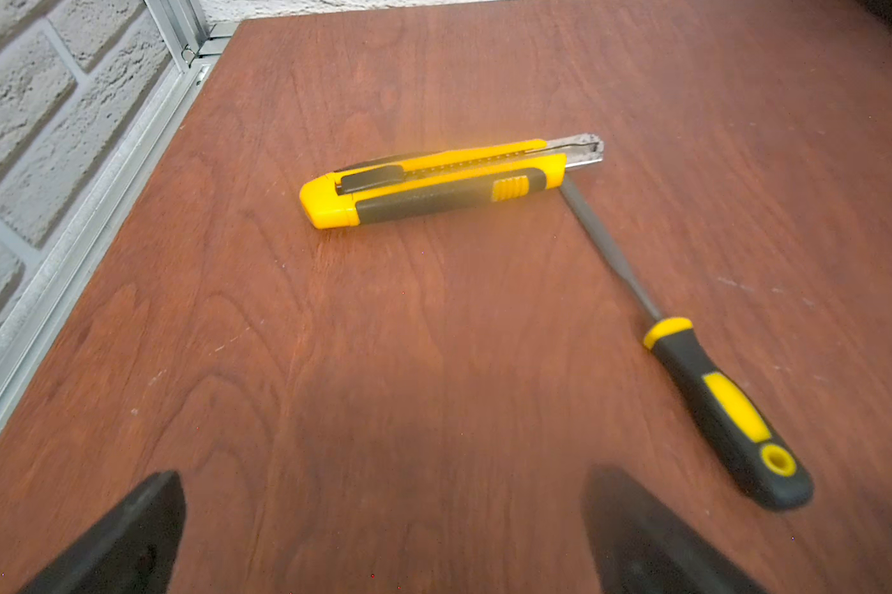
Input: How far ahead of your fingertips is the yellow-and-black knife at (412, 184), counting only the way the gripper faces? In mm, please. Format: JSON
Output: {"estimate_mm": 144}
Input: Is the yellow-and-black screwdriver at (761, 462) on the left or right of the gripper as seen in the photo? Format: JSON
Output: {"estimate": "right"}
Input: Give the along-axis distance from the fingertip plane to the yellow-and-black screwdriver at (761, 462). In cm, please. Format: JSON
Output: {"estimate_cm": 2.5}
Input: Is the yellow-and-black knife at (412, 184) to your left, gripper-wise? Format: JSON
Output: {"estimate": false}
